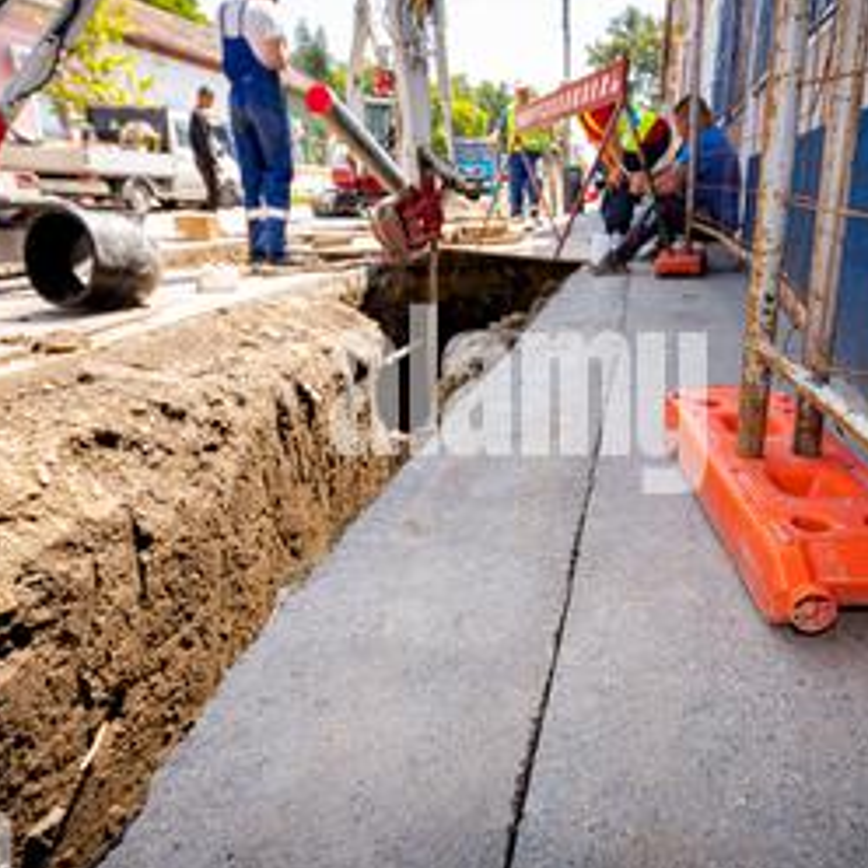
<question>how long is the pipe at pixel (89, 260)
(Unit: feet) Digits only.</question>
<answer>2.1</answer>
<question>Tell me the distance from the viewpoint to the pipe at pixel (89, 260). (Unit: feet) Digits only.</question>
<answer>12.8</answer>
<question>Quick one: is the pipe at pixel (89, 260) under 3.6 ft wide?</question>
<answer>Yes</answer>
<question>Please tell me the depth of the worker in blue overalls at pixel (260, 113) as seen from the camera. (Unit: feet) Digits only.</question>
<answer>15.8</answer>
